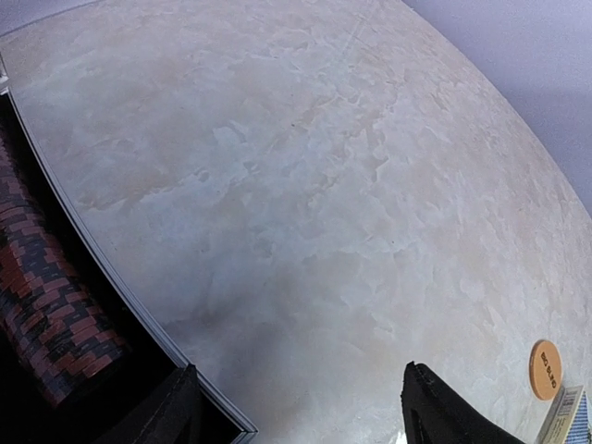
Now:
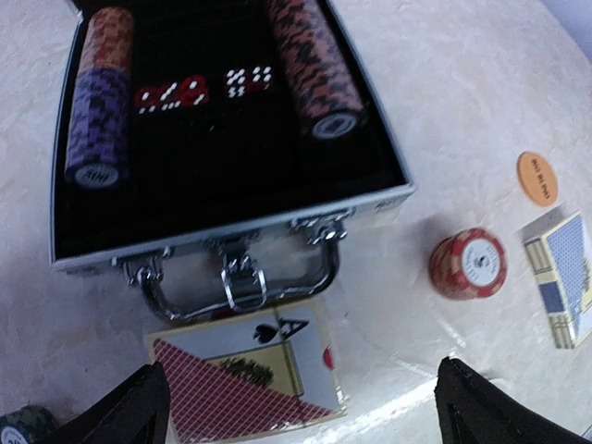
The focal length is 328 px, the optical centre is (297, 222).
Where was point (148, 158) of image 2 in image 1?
out of view
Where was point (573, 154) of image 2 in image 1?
[564, 304]
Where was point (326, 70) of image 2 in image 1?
out of view
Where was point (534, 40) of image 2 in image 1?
[505, 152]
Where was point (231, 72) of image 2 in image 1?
out of view
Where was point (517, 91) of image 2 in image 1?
[515, 258]
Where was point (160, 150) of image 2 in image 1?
out of view
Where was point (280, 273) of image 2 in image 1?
out of view
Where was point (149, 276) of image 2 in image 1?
out of view
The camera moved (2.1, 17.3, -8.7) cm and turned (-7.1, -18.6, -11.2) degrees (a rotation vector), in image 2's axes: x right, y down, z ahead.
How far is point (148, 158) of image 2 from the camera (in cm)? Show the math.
In image 1: out of view, so can't triangulate
Depth by eye: about 18.8 cm
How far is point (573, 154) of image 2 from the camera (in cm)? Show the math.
In image 1: (564, 304)
Lens distortion: too large to triangulate
Depth by eye: about 23.7 cm
